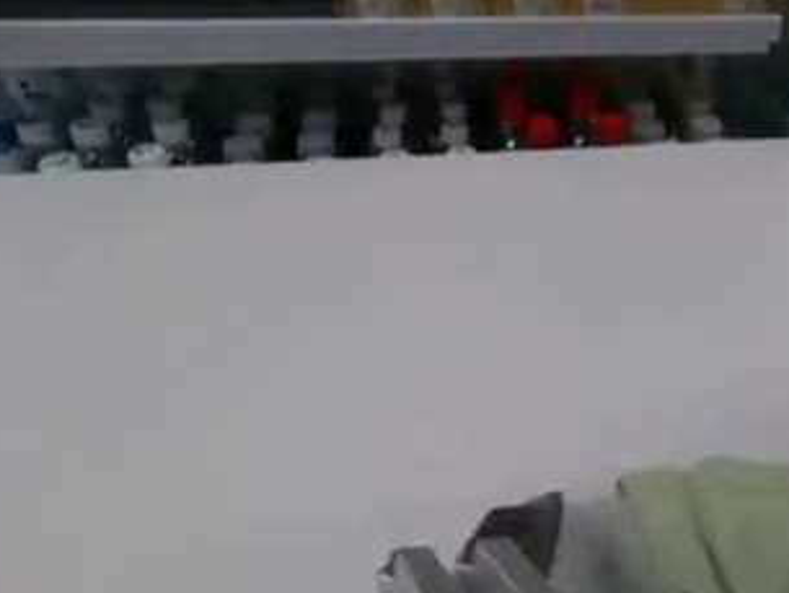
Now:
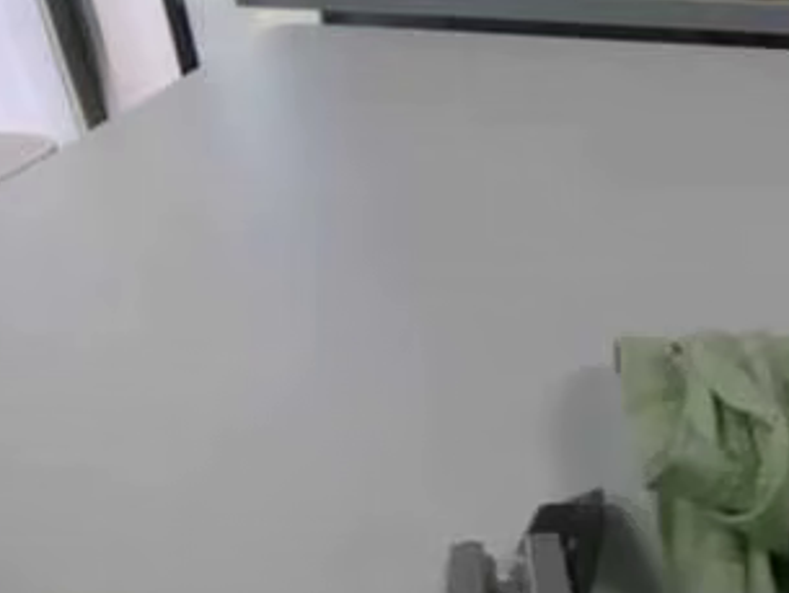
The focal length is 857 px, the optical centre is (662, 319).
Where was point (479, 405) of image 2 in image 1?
out of view
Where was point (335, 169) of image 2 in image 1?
out of view
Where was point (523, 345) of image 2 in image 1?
out of view
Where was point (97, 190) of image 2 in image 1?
out of view
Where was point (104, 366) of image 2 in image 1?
out of view
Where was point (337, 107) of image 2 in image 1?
out of view
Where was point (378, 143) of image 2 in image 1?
[37, 553]
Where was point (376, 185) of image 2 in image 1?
out of view
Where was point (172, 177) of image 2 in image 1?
out of view
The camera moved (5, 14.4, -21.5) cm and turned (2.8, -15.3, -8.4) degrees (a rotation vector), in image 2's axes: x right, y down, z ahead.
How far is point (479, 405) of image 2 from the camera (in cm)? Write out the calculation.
In image 1: out of view, so can't triangulate
Estimated depth ≈ 28.4 cm
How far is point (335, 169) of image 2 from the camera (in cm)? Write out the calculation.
In image 1: out of view, so can't triangulate
Estimated depth ≈ 42.8 cm
